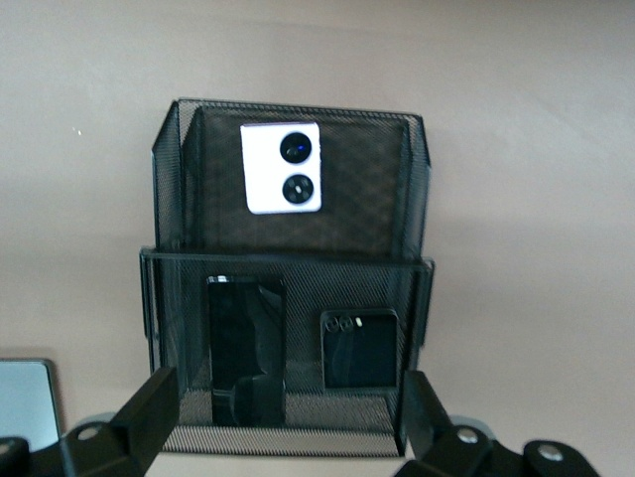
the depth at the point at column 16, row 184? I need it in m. Around 0.454 meters.
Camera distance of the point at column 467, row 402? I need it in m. 0.539 meters from the camera.
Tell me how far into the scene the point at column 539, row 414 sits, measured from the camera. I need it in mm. The depth is 547 millimeters.
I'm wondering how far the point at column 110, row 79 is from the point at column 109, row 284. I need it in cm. The distance is about 24.6 centimeters.
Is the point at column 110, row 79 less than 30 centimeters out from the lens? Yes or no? No.
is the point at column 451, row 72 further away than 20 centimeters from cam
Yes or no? Yes.
